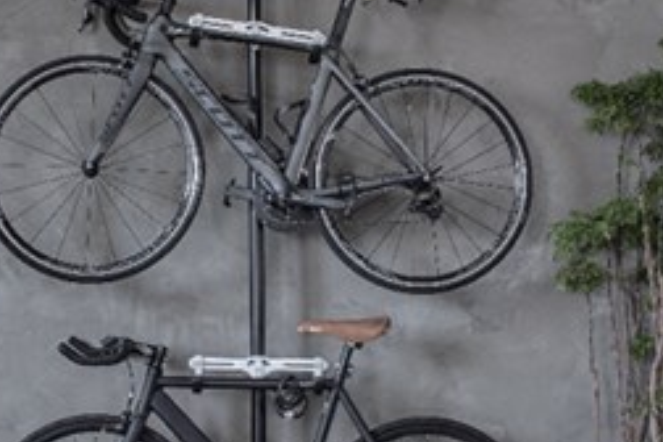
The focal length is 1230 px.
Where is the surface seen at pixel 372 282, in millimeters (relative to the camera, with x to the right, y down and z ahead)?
(138, 214, 4265)

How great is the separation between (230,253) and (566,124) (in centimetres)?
127

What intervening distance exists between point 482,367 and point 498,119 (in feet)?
2.84

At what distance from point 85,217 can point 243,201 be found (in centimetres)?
56

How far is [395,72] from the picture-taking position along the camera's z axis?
4.21 m

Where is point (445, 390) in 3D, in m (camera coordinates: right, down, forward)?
(0.40, 0.60, 4.35)

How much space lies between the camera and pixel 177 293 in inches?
169

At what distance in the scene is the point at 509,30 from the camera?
175 inches

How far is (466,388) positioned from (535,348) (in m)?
0.28

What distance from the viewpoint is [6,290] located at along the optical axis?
4.24m

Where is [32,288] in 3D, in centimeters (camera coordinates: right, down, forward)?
(-104, 23, 424)

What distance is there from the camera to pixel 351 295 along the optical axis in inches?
171

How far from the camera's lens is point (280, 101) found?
433 centimetres

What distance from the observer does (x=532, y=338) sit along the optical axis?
439cm

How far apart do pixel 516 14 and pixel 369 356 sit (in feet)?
4.30

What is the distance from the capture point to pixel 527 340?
4.39 meters

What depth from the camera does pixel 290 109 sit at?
4.18 meters

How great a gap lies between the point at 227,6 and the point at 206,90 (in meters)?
0.47
